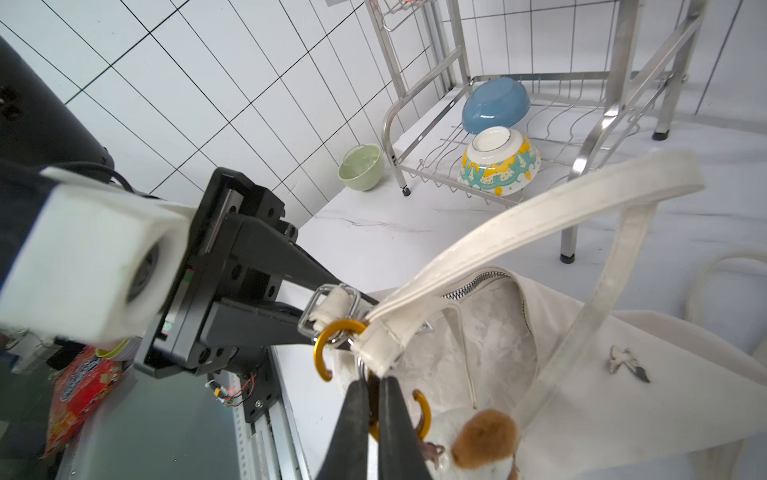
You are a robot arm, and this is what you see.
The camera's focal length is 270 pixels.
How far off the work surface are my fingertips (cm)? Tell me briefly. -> The tips are 28.0 cm up.
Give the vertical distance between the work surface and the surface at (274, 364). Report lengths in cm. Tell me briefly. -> Its height is 0.0 cm.
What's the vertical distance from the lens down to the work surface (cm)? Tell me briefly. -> It's 37.4 cm up.
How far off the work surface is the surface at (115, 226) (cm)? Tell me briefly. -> Its height is 36.0 cm.
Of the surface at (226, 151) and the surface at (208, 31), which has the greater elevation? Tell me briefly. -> The surface at (208, 31) is higher.
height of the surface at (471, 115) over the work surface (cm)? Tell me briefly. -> It's 8.5 cm up.
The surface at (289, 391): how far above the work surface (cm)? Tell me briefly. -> It's 0.0 cm up.
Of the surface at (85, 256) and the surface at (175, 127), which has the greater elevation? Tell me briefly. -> It's the surface at (85, 256).
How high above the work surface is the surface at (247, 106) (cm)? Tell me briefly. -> It's 25.7 cm up.
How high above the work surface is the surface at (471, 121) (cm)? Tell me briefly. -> Its height is 7.8 cm.
